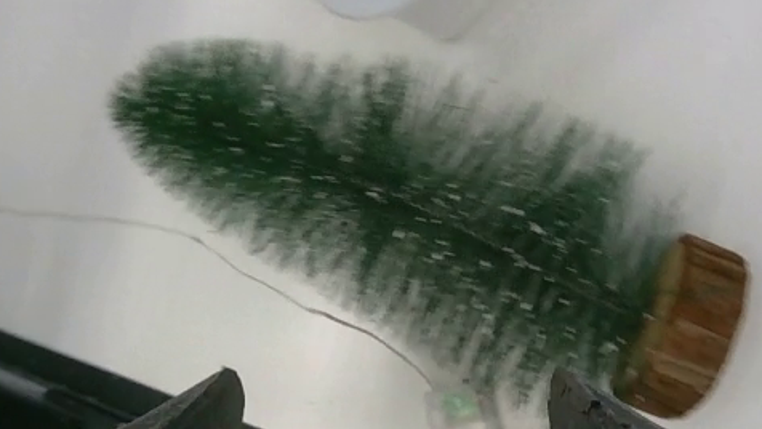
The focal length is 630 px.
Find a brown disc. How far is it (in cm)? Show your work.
Pixel: (673, 365)
Endpoints: (648, 315), (728, 348)
Size in the image = sqrt((728 - 648)**2 + (348 - 315)**2) = 87 px
Physical size ~ 3.1 cm
Distance = focal length * physical size / size in the image = 630 * 3.1 / 87 = 22.4 cm
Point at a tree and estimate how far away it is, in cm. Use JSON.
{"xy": [477, 226], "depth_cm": 28.8}
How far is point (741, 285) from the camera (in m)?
0.24
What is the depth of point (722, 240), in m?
0.31
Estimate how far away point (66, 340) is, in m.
0.47
